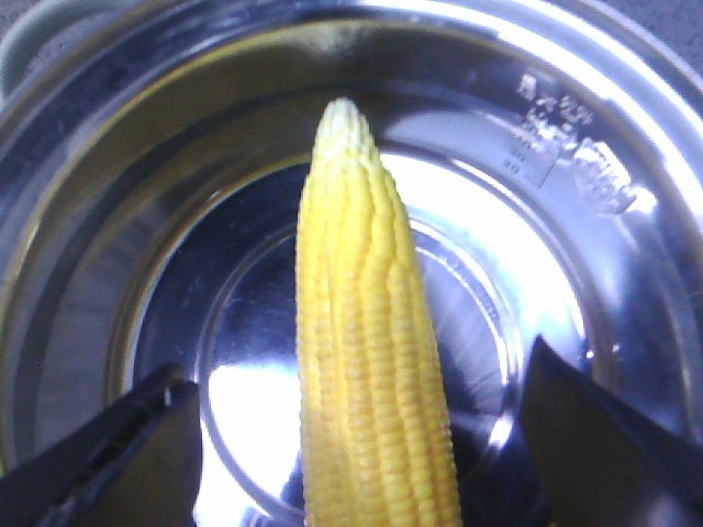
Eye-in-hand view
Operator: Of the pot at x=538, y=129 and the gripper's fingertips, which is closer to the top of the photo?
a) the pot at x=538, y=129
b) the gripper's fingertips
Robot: a
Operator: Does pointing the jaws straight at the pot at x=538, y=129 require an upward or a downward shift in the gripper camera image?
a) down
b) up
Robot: b
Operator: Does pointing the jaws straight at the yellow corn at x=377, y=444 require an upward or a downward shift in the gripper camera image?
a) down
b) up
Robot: a
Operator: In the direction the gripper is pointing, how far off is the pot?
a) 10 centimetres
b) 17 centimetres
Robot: a
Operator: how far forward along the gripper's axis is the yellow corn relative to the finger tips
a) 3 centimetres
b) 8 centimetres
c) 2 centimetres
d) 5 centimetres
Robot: c
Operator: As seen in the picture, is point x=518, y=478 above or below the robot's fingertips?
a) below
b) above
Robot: a
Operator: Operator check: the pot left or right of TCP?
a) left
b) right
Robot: b
